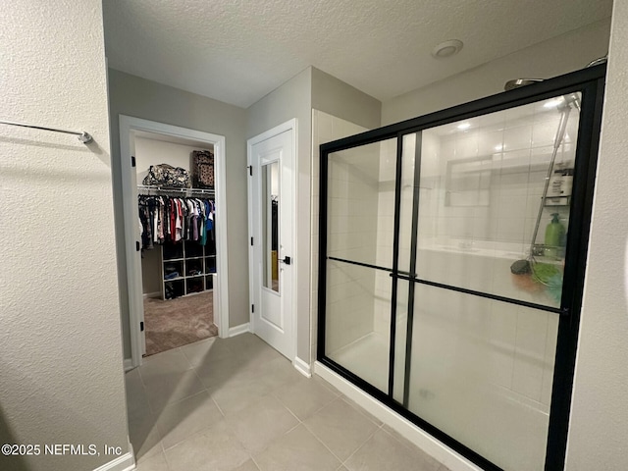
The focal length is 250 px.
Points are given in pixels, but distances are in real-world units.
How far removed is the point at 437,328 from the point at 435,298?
0.65 ft

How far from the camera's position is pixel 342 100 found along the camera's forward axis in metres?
2.12

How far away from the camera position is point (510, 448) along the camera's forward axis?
1.28 meters

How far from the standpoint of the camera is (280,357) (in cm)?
231

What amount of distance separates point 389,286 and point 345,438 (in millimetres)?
1245

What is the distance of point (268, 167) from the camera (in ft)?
8.02

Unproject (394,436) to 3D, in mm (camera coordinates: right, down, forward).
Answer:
(493, 1221, 1511)

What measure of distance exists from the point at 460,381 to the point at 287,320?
1.38 m

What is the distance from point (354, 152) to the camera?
2.10 metres

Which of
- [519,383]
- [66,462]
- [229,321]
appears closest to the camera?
[66,462]

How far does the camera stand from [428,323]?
1.70 metres

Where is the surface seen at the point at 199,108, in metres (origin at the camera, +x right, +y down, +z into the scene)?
(-1.07, -1.19, 2.32)

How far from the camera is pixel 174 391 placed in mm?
1867

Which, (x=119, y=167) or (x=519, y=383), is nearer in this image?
(x=519, y=383)

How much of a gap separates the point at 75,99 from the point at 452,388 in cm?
251

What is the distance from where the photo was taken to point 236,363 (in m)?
2.22

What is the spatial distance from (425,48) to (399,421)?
242cm

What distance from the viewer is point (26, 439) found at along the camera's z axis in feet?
3.51

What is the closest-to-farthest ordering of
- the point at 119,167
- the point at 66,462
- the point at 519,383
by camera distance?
the point at 66,462 < the point at 519,383 < the point at 119,167

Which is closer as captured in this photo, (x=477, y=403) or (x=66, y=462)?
(x=66, y=462)

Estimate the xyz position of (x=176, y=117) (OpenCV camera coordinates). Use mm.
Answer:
(-1222, -1048, 2201)

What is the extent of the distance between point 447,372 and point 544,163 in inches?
53.4

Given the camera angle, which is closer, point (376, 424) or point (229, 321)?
point (376, 424)
